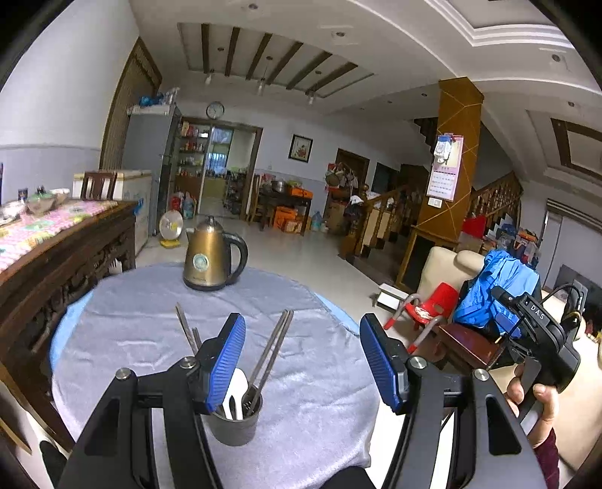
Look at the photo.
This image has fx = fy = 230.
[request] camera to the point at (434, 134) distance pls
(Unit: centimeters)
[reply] 392.7 cm
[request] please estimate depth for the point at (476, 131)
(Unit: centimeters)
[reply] 167.4 cm
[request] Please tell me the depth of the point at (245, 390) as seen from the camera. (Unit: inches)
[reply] 11.5 in
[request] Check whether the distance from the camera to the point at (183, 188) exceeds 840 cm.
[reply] no
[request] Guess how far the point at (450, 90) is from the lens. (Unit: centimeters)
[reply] 163.1 cm
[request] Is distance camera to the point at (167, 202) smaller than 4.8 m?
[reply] yes
